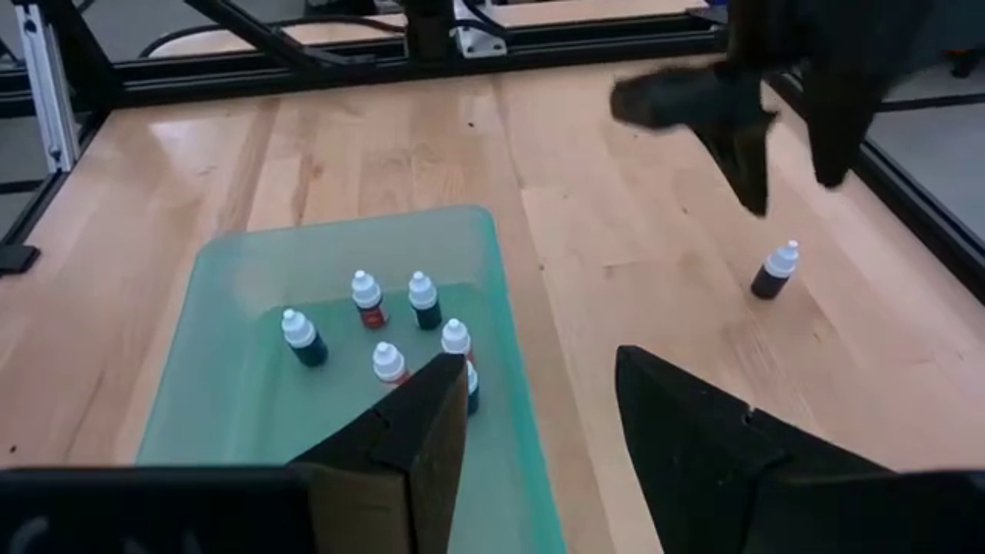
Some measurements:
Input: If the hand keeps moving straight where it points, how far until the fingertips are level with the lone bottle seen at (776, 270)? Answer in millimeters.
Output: 221
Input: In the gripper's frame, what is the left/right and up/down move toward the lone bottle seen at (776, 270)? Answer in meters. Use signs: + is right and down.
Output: [0.180, 0.057]
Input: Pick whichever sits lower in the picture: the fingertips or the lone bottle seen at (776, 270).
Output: the fingertips
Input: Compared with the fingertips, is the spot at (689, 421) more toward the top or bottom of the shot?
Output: bottom
